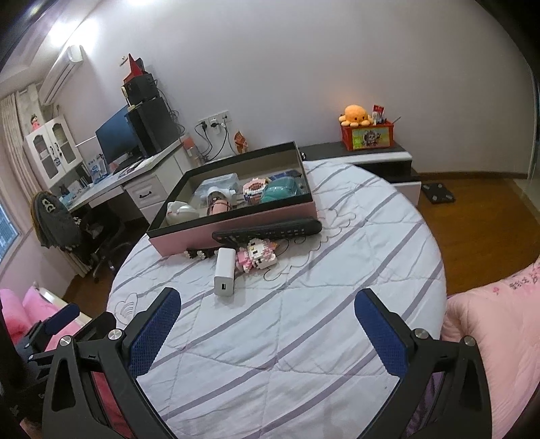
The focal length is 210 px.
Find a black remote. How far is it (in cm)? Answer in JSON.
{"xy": [270, 231], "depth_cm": 27.0}
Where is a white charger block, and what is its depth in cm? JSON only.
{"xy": [225, 272], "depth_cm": 23.8}
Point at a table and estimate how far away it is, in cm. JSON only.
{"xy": [287, 338], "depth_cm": 18.7}
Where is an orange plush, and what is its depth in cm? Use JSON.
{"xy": [356, 115], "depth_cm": 99.5}
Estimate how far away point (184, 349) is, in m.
0.201
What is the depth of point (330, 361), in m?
0.157
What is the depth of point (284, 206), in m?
0.275
